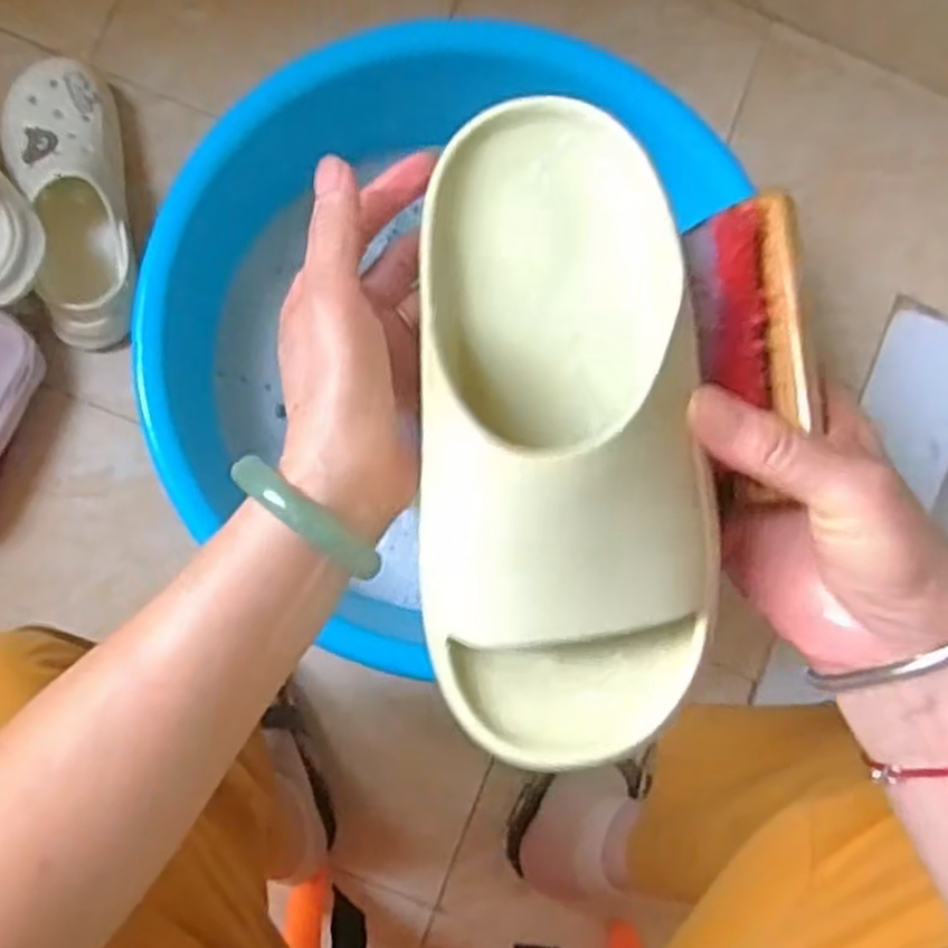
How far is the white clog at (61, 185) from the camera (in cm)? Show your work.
Endpoints: (55, 56), (92, 352)
Actual size ≈ 26.7 cm
Size in pixels = sqrt((92 - 55)^2 + (352 - 56)^2) = 298 px
Focal length ≈ 870 px
Depth = focal length * actual size / size in pixels = 870 * 26.7 / 298 = 77.9 cm
